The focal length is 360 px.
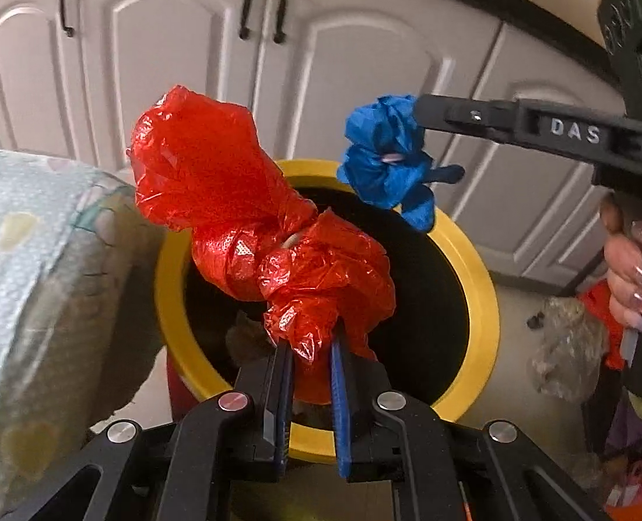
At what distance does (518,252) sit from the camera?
865mm

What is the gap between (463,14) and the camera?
461 mm

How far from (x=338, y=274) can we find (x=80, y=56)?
31.20 inches

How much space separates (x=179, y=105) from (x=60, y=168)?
179 millimetres

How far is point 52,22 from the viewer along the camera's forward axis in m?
0.467

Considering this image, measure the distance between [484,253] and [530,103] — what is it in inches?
33.17

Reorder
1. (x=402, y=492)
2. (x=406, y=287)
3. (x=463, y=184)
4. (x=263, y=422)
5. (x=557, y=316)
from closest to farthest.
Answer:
1. (x=402, y=492)
2. (x=263, y=422)
3. (x=406, y=287)
4. (x=463, y=184)
5. (x=557, y=316)

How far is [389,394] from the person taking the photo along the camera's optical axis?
8.2cm

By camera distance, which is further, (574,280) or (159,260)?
(574,280)

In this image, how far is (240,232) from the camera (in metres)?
0.123

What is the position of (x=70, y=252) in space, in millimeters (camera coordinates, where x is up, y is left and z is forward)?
(3, 143, 169)

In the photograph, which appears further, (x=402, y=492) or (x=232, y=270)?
(x=232, y=270)

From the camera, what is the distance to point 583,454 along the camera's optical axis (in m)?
0.698

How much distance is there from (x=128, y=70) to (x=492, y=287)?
0.733m

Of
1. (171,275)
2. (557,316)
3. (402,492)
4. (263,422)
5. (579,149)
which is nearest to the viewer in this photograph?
(402,492)

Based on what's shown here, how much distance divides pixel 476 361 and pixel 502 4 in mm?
552

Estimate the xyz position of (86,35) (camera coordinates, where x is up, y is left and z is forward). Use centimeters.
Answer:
(45.5, 47.4, 50.6)

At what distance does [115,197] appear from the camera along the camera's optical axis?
0.213 metres

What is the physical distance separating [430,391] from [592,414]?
89.1cm

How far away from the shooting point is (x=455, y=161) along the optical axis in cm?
68.7

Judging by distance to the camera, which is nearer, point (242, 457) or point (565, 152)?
point (242, 457)

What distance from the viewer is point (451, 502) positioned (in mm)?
49

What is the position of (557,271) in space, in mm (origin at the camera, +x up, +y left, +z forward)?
(-38, -707, 903)
